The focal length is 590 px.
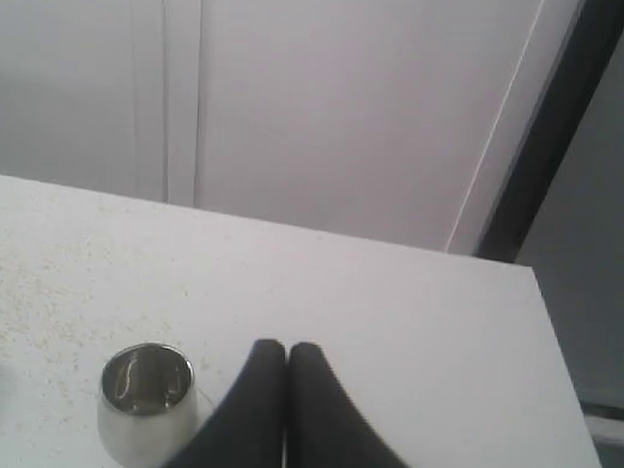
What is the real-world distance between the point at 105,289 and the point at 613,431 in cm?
108.5

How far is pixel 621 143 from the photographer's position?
0.912 metres

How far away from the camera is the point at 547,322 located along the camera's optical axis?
70.1cm

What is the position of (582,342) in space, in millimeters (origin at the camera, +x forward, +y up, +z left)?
(1135, -203, -503)

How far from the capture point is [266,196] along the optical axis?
1.113 m

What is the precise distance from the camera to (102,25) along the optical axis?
3.129 ft

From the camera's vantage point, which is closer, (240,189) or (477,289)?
(477,289)

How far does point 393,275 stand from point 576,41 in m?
0.448

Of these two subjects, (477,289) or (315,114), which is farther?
(315,114)

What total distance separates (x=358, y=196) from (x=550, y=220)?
12.75 inches

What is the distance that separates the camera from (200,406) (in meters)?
0.531

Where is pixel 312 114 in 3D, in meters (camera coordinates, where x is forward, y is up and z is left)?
(0.999, 0.203, 0.000)

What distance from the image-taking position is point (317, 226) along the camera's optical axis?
3.748 feet

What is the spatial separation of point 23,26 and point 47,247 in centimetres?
51.1

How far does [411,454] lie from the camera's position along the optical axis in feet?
1.739

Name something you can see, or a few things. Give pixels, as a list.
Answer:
- small steel cup [147,406]

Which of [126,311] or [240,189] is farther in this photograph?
[240,189]

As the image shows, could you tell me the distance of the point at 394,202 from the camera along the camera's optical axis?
1.089 m
